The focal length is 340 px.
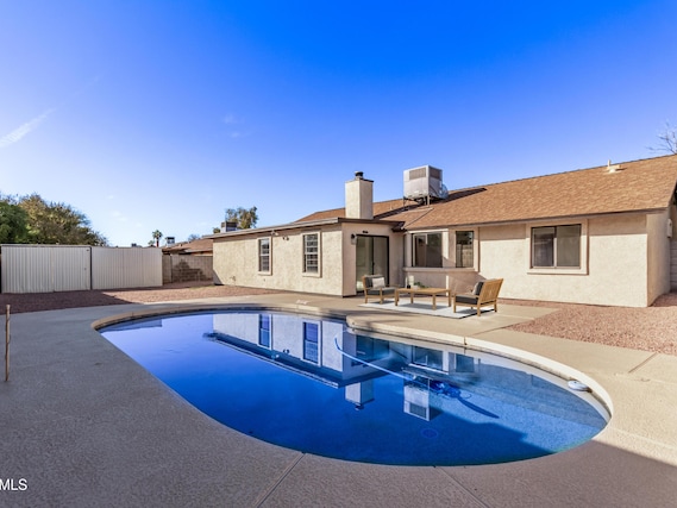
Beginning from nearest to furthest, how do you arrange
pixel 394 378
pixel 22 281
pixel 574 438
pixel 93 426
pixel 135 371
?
pixel 93 426 → pixel 574 438 → pixel 135 371 → pixel 394 378 → pixel 22 281

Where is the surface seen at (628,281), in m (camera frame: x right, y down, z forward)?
(8.99, 0.85, 11.06)

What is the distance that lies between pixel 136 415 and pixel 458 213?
14.3 m

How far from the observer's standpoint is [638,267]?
428 inches

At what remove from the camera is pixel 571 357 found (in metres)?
5.83

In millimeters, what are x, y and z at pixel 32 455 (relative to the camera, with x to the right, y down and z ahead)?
(-2604, 1713, 2789)

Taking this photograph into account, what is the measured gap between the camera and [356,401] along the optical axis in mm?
5233

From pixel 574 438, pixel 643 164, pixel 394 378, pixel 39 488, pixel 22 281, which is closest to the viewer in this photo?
pixel 39 488

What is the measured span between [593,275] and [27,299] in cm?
2172

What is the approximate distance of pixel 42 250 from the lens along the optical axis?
17.1m

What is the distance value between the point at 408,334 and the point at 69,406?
637cm

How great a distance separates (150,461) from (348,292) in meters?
12.0

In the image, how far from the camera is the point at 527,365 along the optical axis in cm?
611

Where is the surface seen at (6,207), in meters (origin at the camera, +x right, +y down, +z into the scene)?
(-23.44, -3.27, 23.05)

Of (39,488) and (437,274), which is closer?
(39,488)

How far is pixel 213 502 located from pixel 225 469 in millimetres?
399

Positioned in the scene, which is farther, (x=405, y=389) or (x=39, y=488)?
(x=405, y=389)

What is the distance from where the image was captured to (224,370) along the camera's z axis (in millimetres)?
6559

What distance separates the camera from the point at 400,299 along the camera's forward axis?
13726 mm

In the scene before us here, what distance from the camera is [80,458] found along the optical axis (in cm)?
274

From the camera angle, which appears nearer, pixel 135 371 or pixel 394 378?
pixel 135 371

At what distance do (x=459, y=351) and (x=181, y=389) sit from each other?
5.28m

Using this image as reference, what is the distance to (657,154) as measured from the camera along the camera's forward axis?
23.9 metres
